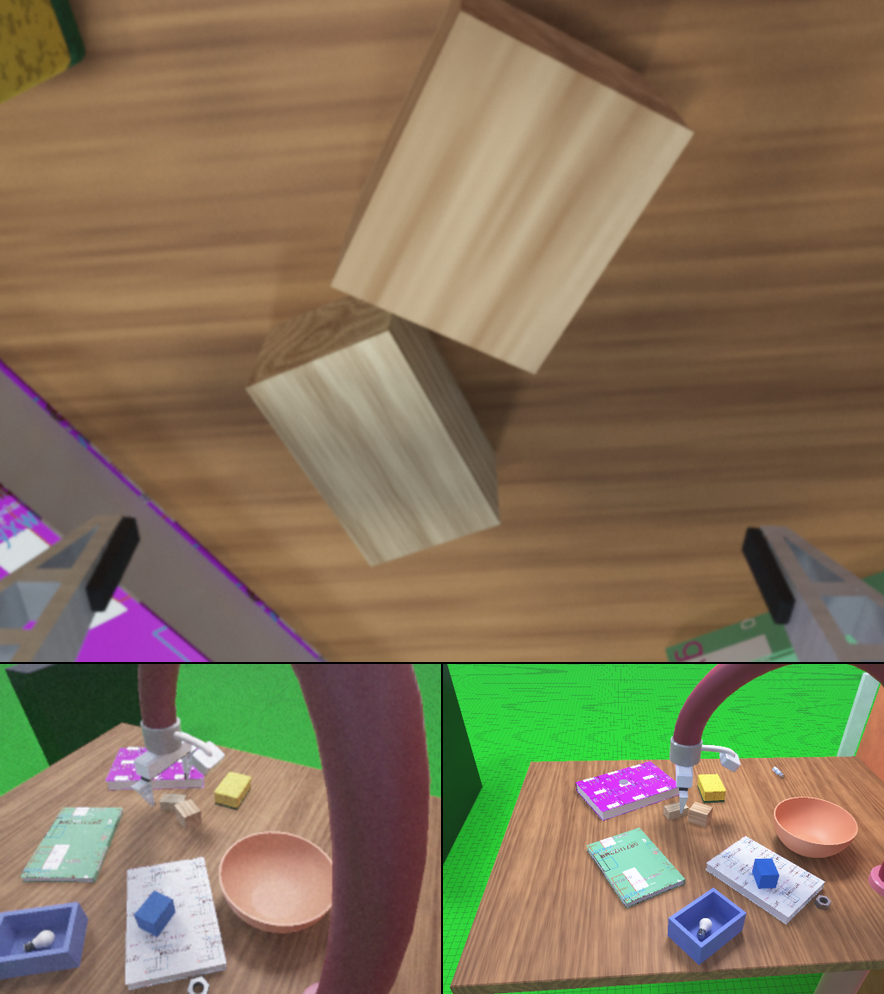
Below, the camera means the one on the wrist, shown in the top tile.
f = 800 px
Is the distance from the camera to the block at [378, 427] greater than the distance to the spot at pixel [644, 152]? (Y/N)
Y
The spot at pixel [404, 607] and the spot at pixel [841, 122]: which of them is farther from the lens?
the spot at pixel [404, 607]
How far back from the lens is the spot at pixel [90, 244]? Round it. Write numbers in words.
seventeen centimetres
